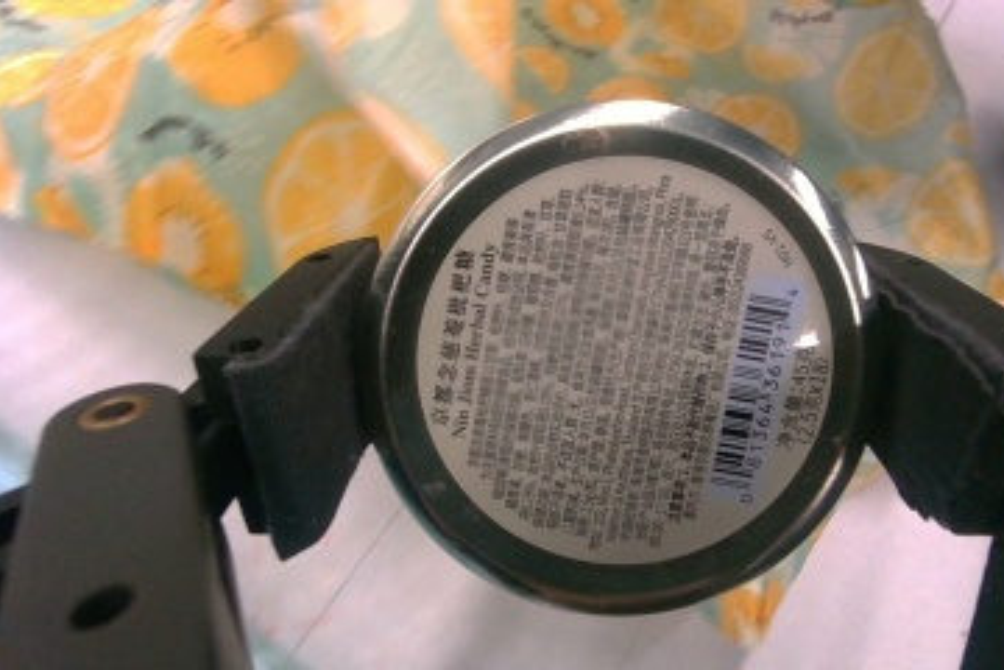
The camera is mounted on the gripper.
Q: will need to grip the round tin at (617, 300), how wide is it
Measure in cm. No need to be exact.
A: 6
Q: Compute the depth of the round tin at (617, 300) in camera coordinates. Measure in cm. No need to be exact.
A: 7
